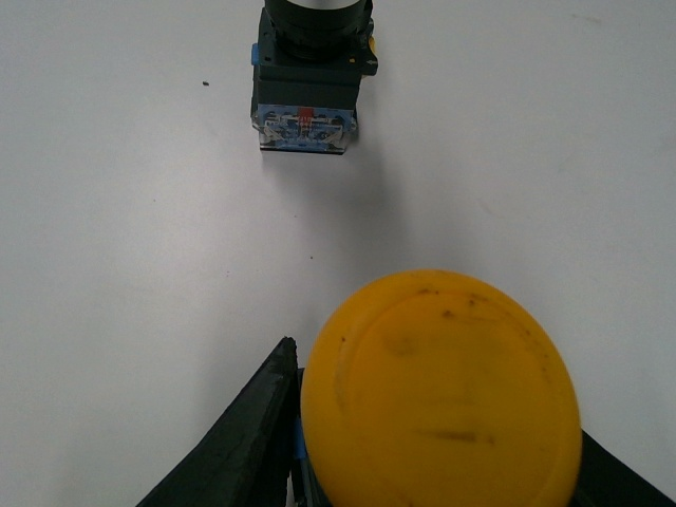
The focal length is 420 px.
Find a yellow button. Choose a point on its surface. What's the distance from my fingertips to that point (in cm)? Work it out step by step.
Where the fingertips would meet: pixel (371, 353), depth ≈ 10.0 cm
Yellow button: pixel (437, 396), depth ≈ 5.9 cm
Ahead = object depth - fingertip depth = 5.9 - 10.0 = -4.1 cm
Right of the fingertips ≈ 0.6 cm
Down from the fingertips ≈ -0.3 cm
Distance = √(ahead² + right² + down²) = √((-4.1)² + 0.6² + (-0.3)²) = 4.2 cm
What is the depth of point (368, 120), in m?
0.166
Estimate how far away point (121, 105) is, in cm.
15.2
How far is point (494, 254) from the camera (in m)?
0.152
